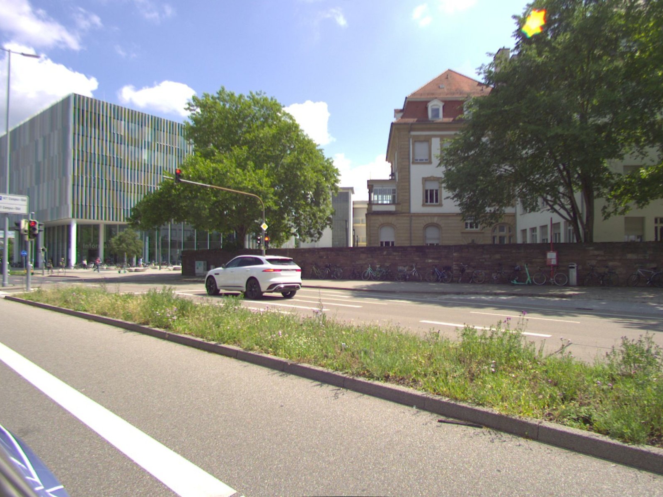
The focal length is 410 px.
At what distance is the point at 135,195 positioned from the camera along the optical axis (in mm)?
76435

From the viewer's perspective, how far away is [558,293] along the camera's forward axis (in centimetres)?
1818

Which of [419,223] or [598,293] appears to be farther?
[419,223]

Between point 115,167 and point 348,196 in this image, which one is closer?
point 348,196

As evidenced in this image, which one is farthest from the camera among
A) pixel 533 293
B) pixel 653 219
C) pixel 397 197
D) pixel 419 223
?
pixel 397 197

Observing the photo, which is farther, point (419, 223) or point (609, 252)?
point (419, 223)

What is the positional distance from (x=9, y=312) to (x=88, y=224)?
2835 inches

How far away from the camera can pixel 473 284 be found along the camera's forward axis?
2390 centimetres

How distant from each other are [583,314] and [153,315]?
11962mm

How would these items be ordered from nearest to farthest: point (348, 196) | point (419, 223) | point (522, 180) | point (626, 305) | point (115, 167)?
point (626, 305), point (522, 180), point (419, 223), point (348, 196), point (115, 167)

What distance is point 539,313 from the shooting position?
12.4m

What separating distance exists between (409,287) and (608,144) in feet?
38.1

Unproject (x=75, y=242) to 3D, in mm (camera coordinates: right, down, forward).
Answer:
(-41611, -1042, 69319)

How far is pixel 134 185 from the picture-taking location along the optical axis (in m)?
76.7

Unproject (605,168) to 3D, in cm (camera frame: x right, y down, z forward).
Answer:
(1386, -391, 2029)

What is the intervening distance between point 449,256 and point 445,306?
437 inches

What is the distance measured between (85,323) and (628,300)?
60.5 ft

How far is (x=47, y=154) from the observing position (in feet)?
247

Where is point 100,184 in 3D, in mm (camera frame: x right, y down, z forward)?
(-39145, -10646, 71863)

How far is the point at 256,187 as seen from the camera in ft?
95.5

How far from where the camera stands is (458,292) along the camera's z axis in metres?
19.9

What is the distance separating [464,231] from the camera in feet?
137

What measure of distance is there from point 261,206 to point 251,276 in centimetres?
1520
